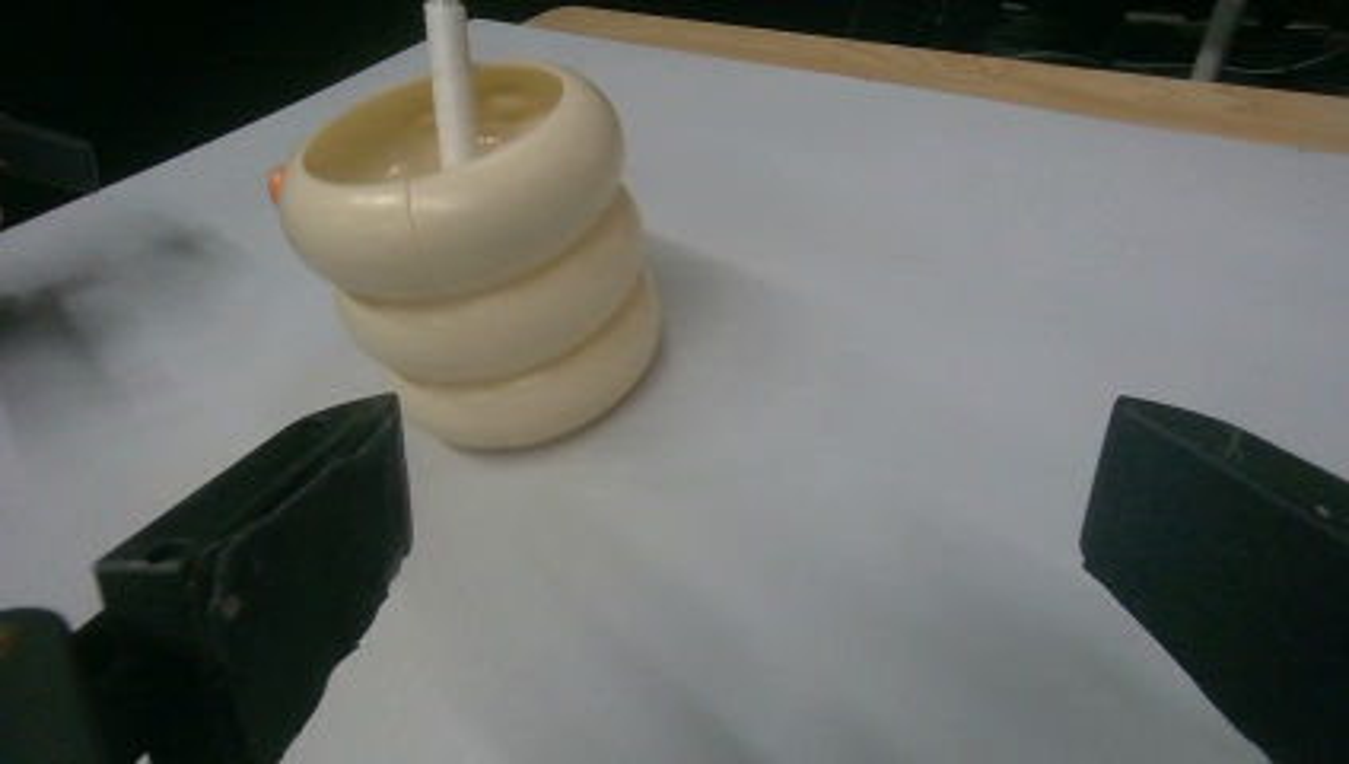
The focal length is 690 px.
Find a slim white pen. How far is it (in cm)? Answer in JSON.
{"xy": [456, 65], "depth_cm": 21.3}
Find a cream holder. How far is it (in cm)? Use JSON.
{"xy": [478, 256], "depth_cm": 17.8}
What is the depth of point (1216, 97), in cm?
34.4
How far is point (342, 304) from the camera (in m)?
0.206
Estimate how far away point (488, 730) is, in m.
0.172
